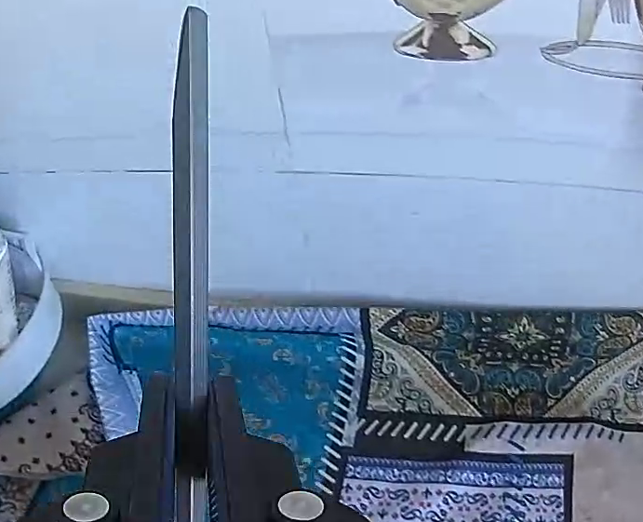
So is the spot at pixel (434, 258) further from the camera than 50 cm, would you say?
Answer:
no
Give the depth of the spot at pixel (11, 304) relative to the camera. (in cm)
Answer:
37.0 cm
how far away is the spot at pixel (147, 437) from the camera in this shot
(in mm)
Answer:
89 mm
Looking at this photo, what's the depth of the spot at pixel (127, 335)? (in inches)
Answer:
18.8 in
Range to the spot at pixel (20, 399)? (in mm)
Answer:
430 mm
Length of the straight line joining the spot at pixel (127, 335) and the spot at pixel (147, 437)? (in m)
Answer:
0.413 m
